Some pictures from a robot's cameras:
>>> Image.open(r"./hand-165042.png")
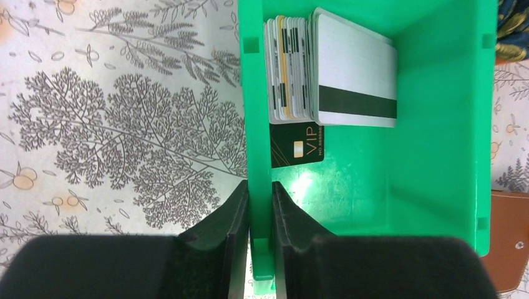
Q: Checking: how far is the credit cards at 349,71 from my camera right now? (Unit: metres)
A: 0.146 meters.
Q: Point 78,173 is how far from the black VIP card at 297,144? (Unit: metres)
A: 0.147 meters.
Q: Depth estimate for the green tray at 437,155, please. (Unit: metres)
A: 0.157 meters.
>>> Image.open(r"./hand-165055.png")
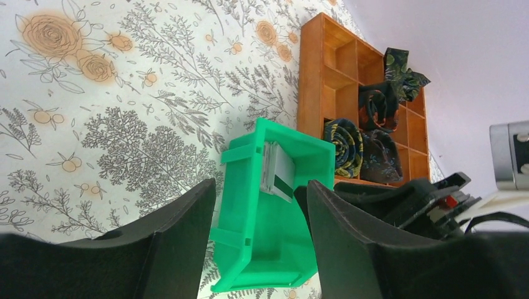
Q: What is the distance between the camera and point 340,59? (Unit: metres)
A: 0.482 meters.
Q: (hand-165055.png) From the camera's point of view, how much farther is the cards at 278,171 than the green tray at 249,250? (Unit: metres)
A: 0.059 meters.
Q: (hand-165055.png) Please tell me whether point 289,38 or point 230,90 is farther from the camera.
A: Point 289,38.
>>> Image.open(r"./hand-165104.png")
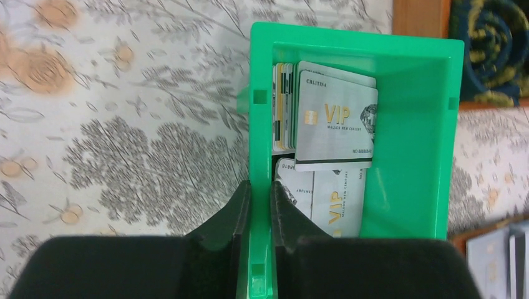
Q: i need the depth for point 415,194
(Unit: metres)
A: 0.172 meters.
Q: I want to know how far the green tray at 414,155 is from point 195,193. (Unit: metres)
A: 0.156 meters.
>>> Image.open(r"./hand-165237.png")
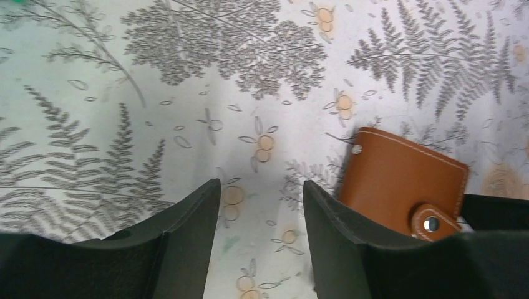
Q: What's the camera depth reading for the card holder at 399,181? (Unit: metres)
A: 0.161 meters.
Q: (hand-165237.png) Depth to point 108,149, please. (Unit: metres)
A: 0.139 meters.
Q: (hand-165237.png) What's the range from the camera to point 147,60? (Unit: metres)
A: 0.147 meters.
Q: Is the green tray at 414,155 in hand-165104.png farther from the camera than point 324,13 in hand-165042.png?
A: Yes.
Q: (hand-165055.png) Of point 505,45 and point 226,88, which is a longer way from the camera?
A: Point 505,45.
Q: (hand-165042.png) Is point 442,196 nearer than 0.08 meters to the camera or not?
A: No.
